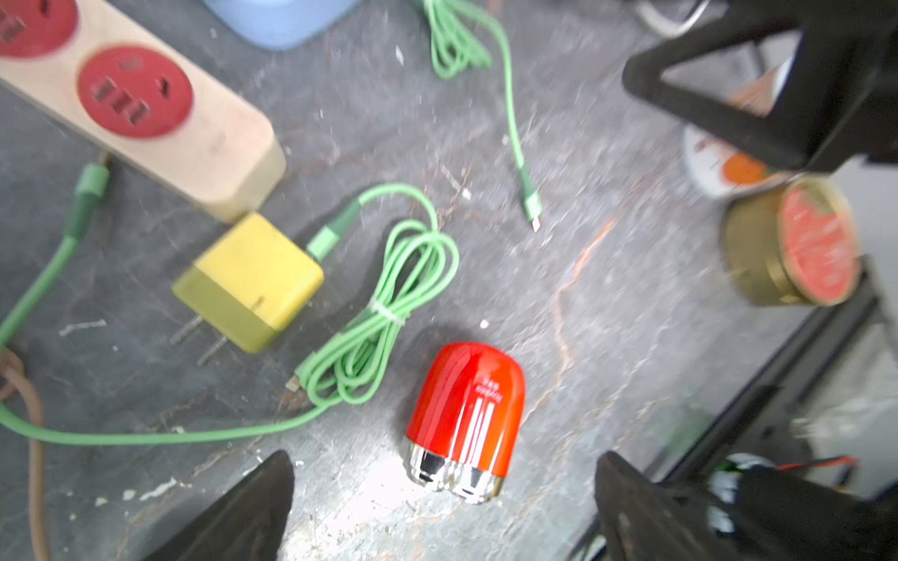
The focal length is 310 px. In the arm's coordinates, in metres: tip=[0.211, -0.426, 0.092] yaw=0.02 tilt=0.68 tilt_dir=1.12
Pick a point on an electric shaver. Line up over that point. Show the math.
Electric shaver: at (465, 417)
Where the gripper would land: (392, 401)
Error right in the picture ≈ 0.029 m
Error up in the picture ≈ -0.003 m
Picture right, in the arm's axes = (cos(yaw), sin(yaw)) = (cos(0.02), sin(0.02)) = (1.000, 0.020)
Picture up, in the arm's axes = (-sin(yaw), cos(yaw)) = (-0.020, 1.000)
Move = error right × picture right + error up × picture up = 0.029 × (1.000, 0.020) + (-0.003) × (-0.020, 1.000) = (0.029, -0.002) m
Goal = tip + move = (0.211, -0.426) + (0.029, -0.002) = (0.240, -0.428) m
Length of the move = √(0.029² + (-0.002)²) = 0.029 m
Lined up to begin with (within 0.02 m)? 0.029 ≥ 0.02, so no
